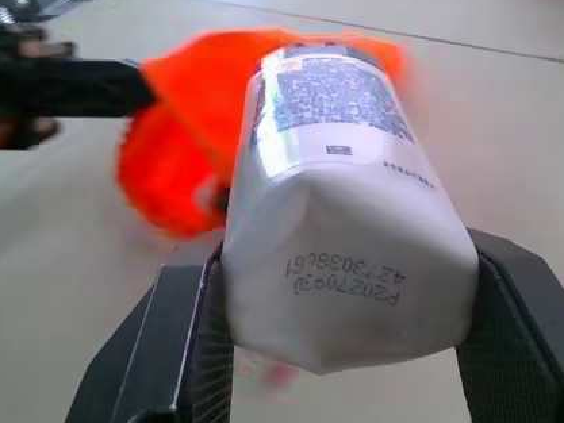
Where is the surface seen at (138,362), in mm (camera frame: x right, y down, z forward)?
(-17, 18, 64)

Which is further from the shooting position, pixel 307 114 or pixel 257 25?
pixel 257 25

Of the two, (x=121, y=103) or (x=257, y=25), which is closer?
(x=121, y=103)

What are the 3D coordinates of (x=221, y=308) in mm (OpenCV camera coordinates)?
(-9, 15, 82)

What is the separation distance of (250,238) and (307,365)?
23 mm

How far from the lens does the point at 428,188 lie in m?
0.084

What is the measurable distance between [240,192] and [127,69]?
199 mm

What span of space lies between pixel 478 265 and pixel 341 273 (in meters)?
0.021

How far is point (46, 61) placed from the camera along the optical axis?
0.266 m

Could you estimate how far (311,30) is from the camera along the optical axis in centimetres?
42.6

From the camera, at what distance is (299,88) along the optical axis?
0.389ft

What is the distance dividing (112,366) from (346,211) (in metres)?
0.037

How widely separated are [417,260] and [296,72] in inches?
2.70

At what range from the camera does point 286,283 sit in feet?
0.262

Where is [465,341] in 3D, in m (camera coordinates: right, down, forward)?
(0.030, 0.021, 0.085)

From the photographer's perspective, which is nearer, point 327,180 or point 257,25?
point 327,180

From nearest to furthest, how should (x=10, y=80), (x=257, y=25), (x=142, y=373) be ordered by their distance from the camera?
(x=142, y=373)
(x=10, y=80)
(x=257, y=25)

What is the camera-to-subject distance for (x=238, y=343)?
0.283ft

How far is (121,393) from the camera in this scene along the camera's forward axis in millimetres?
61

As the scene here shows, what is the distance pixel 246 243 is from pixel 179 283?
0.012m

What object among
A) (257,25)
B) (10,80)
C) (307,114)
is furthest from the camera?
(257,25)

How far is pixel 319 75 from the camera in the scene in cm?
12.5

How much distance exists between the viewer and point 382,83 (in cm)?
13.1
